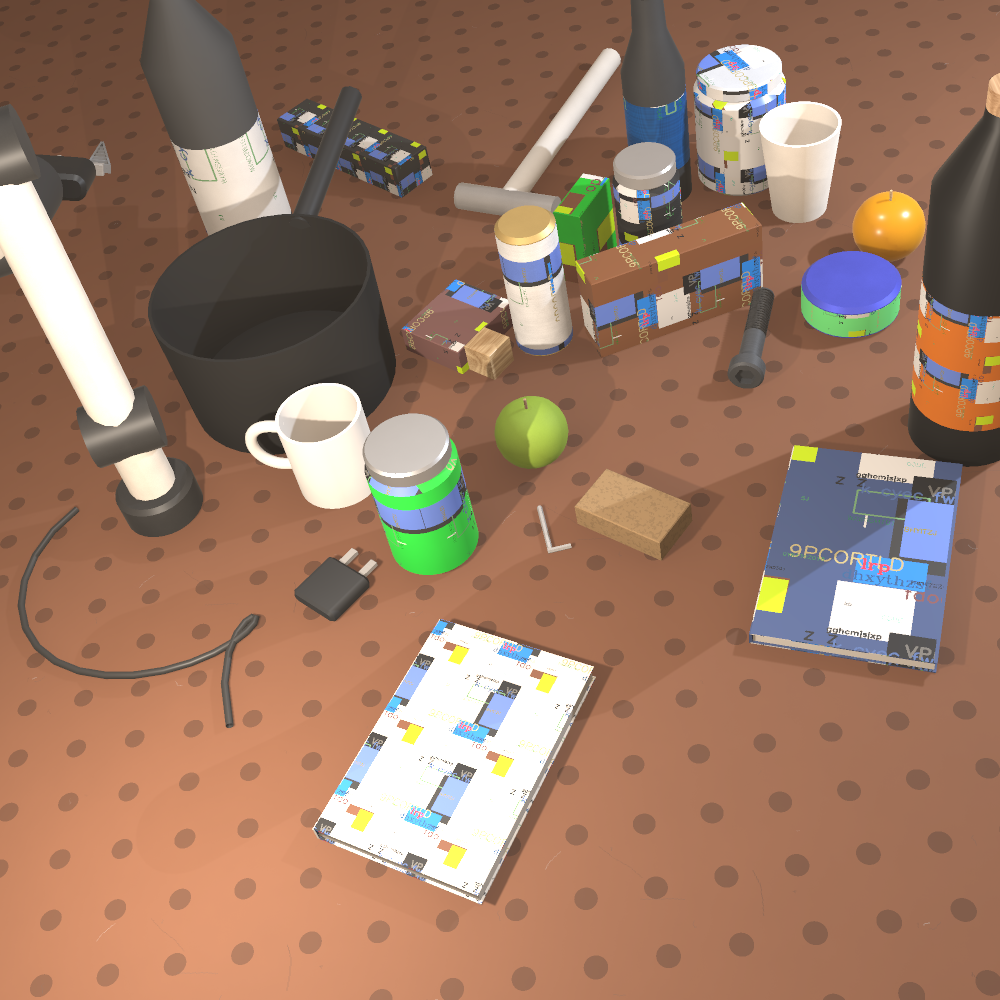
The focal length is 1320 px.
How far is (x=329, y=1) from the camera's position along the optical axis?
1.73 m

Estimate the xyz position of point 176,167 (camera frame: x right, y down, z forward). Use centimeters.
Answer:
(-37.3, -38.3, 151.5)

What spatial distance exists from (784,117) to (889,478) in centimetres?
41.3

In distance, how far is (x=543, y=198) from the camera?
51.81 inches

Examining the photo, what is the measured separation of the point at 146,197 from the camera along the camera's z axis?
4.865ft

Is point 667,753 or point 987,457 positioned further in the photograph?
point 987,457

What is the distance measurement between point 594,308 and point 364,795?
0.47 metres

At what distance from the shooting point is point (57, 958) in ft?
2.89

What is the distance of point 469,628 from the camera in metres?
0.99

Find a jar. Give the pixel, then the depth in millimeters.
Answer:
[420,493], 972 millimeters

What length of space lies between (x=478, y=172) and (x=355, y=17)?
41.6 cm

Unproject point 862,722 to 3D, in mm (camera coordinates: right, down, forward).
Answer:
(248, 152, 900)

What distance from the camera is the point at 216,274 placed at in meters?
1.23

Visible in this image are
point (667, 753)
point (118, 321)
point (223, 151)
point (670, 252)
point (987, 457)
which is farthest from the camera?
point (118, 321)

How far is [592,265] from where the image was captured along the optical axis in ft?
3.74

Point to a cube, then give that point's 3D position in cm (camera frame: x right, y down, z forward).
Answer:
(489, 353), at (-0.9, -13.0, 117.0)

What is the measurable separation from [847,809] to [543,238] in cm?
52.3

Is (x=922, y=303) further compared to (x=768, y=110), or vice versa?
(x=768, y=110)

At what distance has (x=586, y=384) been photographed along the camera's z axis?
116.6cm
